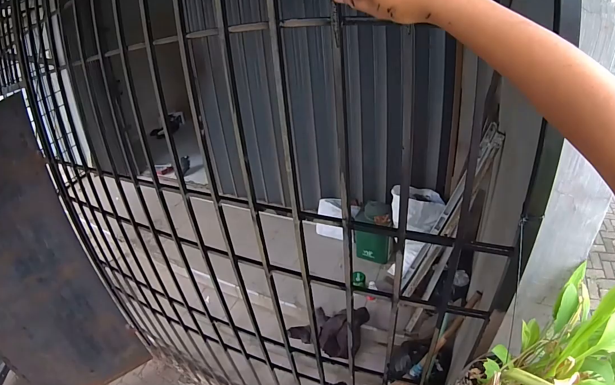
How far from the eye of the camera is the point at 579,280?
0.556 meters

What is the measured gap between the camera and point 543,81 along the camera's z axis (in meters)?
0.227

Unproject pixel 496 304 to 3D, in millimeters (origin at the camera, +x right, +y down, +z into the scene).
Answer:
(397, 237, 628)

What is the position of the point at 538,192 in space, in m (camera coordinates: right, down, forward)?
(0.373, -0.001, 0.475)

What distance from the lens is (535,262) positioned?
0.630 m

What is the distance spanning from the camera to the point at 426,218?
6.656 feet

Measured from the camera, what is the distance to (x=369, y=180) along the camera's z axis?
7.434 feet

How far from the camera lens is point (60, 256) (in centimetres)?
138.9

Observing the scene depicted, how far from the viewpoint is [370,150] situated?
2186mm

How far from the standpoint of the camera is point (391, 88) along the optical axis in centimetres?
198.8

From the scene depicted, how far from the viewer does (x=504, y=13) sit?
25.0 centimetres

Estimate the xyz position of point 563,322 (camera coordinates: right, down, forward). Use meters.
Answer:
(0.529, 0.273, 0.543)
